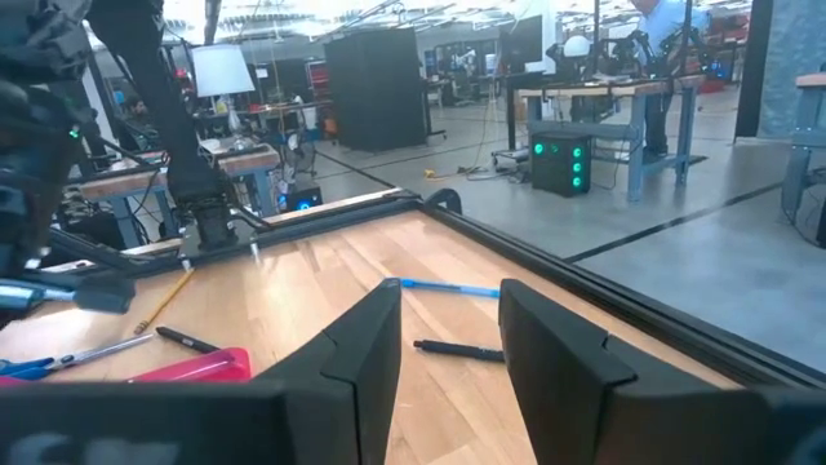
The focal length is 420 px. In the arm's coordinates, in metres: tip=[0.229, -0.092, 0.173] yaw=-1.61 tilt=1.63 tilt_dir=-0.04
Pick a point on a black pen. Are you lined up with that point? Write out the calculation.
Black pen: pixel (185, 340)
Going straight down, the gripper lands: below the image
Error right in the image: about -0.285 m
Error up in the image: about 0.299 m
Image right, in the arm's axes = (cos(yaw), sin(yaw)) = (cos(-1.61), sin(-1.61)) = (-0.039, -0.999)
Image up, in the arm's axes = (-sin(yaw), cos(yaw)) = (0.999, -0.039)
Move = error right * image right + error up * image up = -0.285 * (-0.039, -0.999) + 0.299 * (0.999, -0.039) = (0.310, 0.273) m
Goal = tip + move = (0.229, -0.092) + (0.310, 0.273) = (0.539, 0.181) m
Distance to move = sqrt(0.310^2 + 0.273^2) = 0.413 m
Lined up (within 0.02 m)? 0.413 >= 0.02, so no
